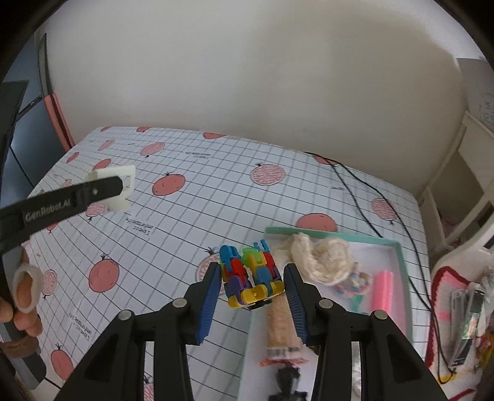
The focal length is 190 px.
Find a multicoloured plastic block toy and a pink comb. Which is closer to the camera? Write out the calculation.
Multicoloured plastic block toy: pixel (240, 293), depth: about 10.1 cm
Pink comb: pixel (383, 282), depth: about 21.2 cm
Comparison: 10.1 < 21.2
Closer: multicoloured plastic block toy
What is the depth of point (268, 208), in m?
0.32
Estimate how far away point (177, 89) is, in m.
0.47
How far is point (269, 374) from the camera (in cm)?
16.5
